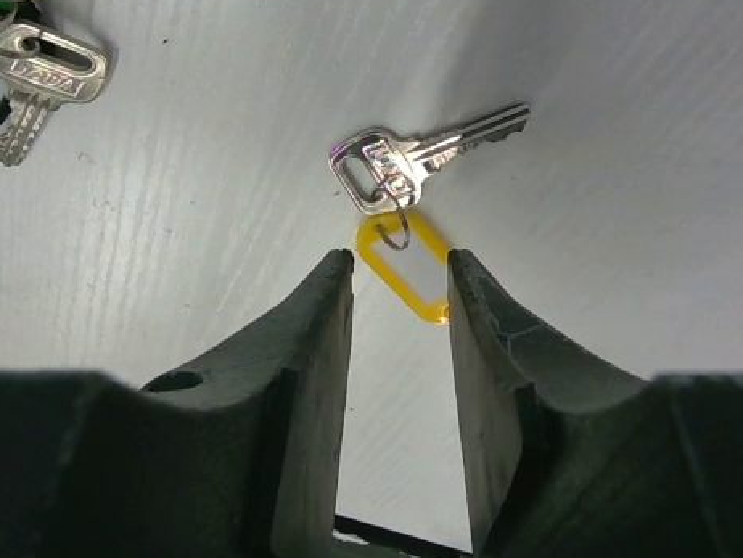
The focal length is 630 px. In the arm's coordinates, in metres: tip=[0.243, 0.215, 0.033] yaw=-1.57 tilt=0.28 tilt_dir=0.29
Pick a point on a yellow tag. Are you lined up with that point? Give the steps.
Yellow tag: at (414, 272)
Going straight down, the gripper lands at: (408, 203)
Error right in the image ≈ 0.001 m
Error up in the image ≈ -0.026 m
Image right, in the arm's axes = (cos(yaw), sin(yaw)) = (cos(-1.57), sin(-1.57)) = (0.001, -1.000)
Image up, in the arm's axes = (-sin(yaw), cos(yaw)) = (1.000, 0.001)
Move = error right × image right + error up × image up = 0.001 × (0.001, -1.000) + (-0.026) × (1.000, 0.001) = (-0.026, -0.001) m
New position = tip + move = (0.243, 0.215) + (-0.026, -0.001) = (0.217, 0.214) m
Length of the move = √((-0.026)² + (-0.001)²) = 0.026 m
Lined up (within 0.02 m)? 0.026 ≥ 0.02, so no
